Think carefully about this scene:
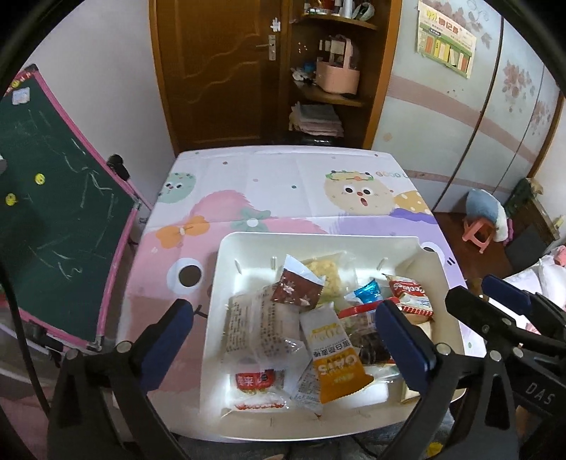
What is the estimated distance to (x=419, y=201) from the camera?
46.4 centimetres

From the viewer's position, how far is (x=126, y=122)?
2.676 ft

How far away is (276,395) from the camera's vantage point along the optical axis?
219 millimetres

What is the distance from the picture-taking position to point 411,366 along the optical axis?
6.4cm

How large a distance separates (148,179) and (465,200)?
2.357 meters

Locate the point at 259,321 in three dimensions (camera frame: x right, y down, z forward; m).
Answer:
(-0.023, 0.086, 0.218)

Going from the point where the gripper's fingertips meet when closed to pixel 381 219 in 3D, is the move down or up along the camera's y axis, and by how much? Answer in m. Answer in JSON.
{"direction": "up", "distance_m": 0.077}

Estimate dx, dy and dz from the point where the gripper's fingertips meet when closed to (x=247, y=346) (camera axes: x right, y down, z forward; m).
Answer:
(-0.036, 0.076, 0.075)

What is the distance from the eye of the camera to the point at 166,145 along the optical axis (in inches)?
53.23

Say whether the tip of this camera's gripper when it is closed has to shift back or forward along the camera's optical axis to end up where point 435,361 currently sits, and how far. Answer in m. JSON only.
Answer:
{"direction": "back", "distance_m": 0.075}

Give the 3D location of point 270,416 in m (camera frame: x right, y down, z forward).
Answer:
(-0.014, 0.222, 0.207)

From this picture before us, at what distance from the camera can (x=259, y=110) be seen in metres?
1.362

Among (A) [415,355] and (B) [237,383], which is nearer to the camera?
(A) [415,355]

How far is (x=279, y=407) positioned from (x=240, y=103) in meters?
1.620

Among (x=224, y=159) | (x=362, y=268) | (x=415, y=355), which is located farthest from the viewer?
(x=224, y=159)

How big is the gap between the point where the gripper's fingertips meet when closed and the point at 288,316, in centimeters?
10.5

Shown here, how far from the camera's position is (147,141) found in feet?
3.550

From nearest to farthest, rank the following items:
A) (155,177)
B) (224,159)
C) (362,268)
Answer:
(362,268) < (224,159) < (155,177)

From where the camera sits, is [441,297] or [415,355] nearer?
[415,355]

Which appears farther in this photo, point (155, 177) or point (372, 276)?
point (155, 177)

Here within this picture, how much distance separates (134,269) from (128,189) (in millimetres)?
397

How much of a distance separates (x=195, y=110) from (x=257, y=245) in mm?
1492

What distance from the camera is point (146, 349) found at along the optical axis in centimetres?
6.3

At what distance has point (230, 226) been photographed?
1.297ft

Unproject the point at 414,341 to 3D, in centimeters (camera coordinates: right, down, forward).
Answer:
(5.3, 4.1, 6.8)

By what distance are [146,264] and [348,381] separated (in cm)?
36.2

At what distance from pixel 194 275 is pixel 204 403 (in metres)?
0.214
